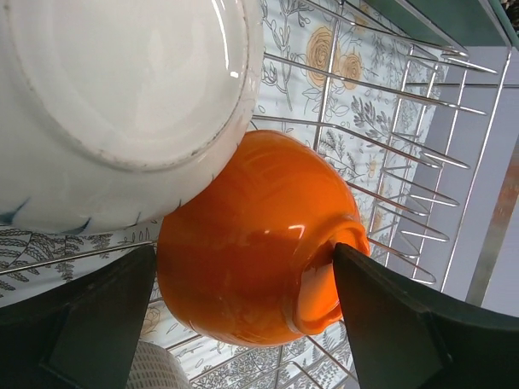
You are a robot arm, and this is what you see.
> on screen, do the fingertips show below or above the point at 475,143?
In the picture, the fingertips are below the point at 475,143.
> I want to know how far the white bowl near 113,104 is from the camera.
I'd estimate 6.8cm.
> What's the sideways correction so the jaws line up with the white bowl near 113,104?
About 2.5cm left.
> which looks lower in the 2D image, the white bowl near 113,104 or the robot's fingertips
In the 2D image, the robot's fingertips appear lower than the white bowl near 113,104.
